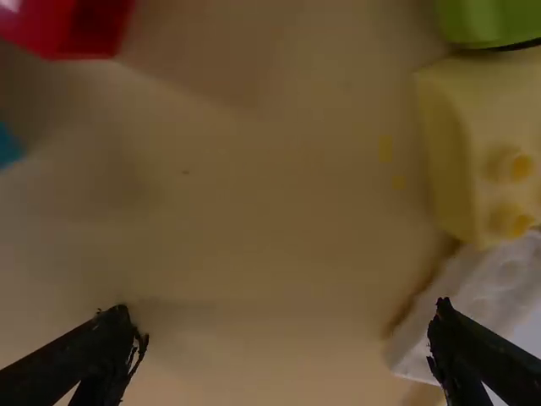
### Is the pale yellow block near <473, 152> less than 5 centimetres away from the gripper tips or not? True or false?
false

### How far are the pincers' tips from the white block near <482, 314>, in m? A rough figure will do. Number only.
0.07

